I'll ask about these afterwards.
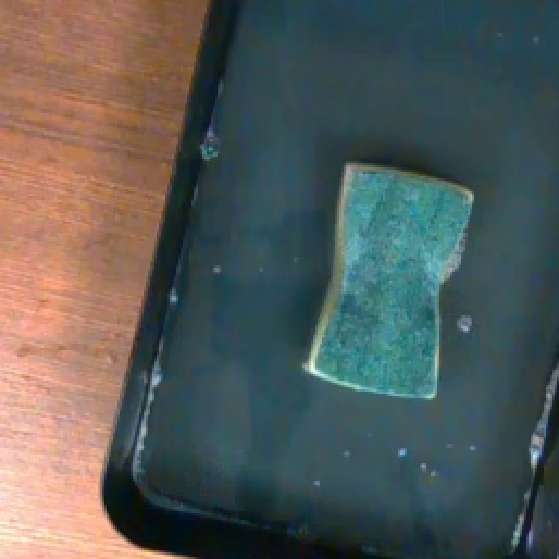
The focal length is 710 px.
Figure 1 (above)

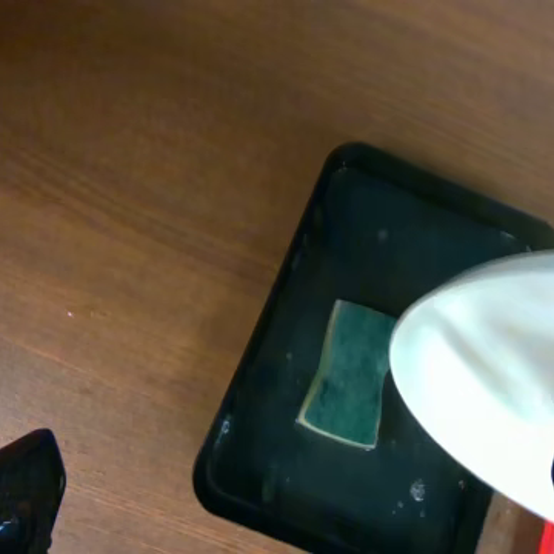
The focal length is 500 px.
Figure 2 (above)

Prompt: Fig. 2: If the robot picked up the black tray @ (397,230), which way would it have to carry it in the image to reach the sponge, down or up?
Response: Down

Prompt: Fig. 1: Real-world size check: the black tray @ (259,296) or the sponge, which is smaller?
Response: The sponge

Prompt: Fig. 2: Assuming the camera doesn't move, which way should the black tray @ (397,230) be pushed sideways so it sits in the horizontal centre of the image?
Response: Left

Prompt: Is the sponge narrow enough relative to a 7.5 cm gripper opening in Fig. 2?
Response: Yep

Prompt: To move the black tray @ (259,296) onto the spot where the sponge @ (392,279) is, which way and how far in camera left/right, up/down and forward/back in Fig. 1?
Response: 5.8 cm to the right, then 0.8 cm up, then 1.4 cm back

